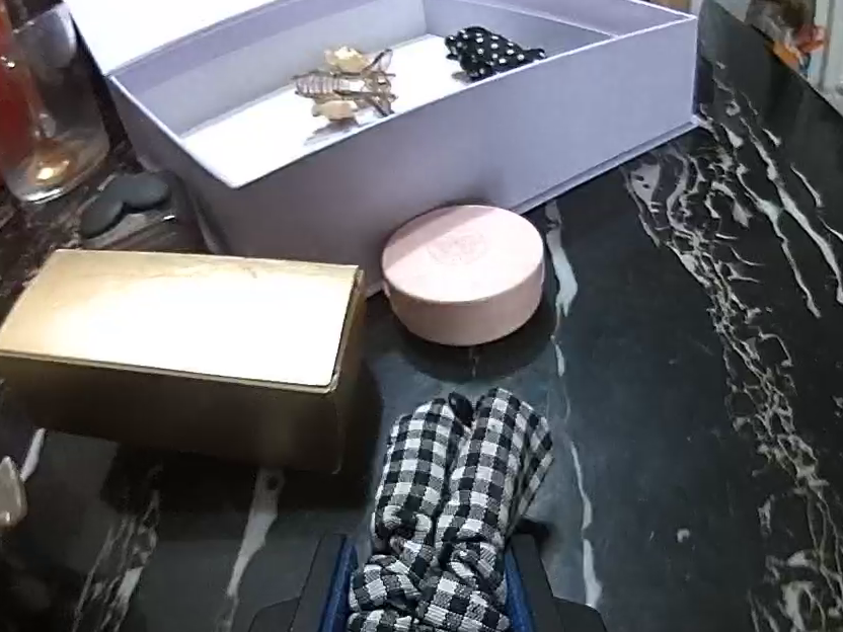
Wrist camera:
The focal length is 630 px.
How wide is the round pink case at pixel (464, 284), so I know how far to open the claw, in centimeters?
around 4.7 cm
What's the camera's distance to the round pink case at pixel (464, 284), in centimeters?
around 17.6 cm
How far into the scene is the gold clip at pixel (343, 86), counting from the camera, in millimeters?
around 283 mm
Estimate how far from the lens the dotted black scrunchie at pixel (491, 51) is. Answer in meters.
around 0.294 m
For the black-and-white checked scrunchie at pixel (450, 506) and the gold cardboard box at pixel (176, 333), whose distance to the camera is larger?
the gold cardboard box
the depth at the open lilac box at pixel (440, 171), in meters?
around 0.198 m
